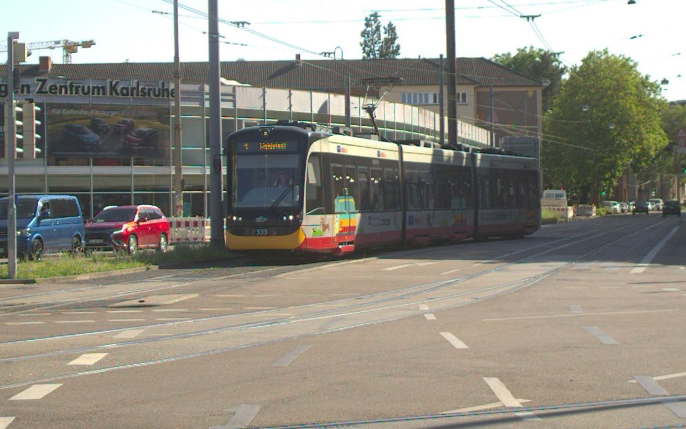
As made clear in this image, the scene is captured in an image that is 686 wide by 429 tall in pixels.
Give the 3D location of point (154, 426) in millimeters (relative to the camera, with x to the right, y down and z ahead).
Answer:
(-1239, 1379, 12419)

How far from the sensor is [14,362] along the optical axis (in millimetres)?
17757

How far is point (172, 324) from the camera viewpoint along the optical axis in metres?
22.9

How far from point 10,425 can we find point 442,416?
293 centimetres

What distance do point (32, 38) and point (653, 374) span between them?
2308 centimetres

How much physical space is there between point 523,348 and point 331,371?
268 cm

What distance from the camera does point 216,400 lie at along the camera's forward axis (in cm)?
1394

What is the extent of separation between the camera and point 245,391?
47.3 feet

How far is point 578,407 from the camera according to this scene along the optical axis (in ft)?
44.2

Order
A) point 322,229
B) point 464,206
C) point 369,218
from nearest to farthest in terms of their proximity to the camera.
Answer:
point 322,229 < point 369,218 < point 464,206

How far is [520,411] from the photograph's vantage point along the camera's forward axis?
43.9 feet

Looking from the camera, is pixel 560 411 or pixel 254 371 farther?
pixel 254 371

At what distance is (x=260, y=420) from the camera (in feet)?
42.0

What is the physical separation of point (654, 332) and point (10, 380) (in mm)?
7137

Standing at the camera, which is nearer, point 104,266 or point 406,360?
point 406,360

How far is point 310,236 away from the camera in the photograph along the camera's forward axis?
4632 centimetres

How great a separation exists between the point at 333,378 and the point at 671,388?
2681 millimetres

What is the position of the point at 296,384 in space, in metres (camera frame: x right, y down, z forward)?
(-0.37, 1.33, 14.84)

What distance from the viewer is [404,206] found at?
183ft

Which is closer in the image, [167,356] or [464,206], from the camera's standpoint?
[167,356]

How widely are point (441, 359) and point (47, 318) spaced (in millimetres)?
8736

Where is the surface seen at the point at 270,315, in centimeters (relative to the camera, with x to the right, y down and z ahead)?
(-94, 130, 2478)

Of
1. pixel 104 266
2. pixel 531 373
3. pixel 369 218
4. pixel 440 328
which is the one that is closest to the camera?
pixel 531 373
